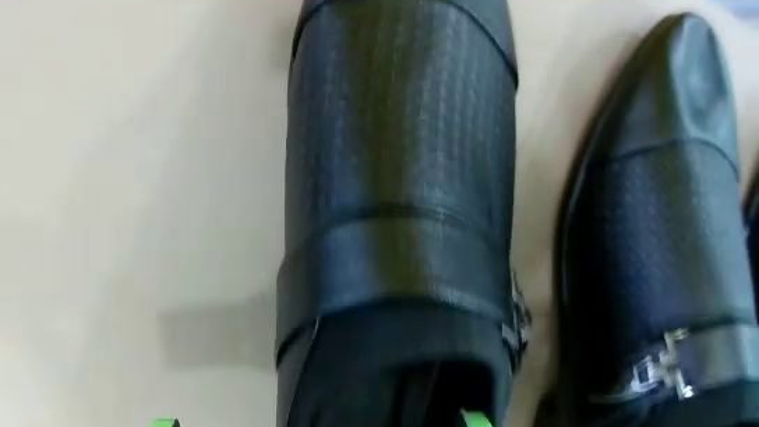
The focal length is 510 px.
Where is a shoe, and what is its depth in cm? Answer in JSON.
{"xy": [403, 317], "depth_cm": 11.7}
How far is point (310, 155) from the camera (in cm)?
14.3
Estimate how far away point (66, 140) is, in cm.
18.2
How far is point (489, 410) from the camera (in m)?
0.13
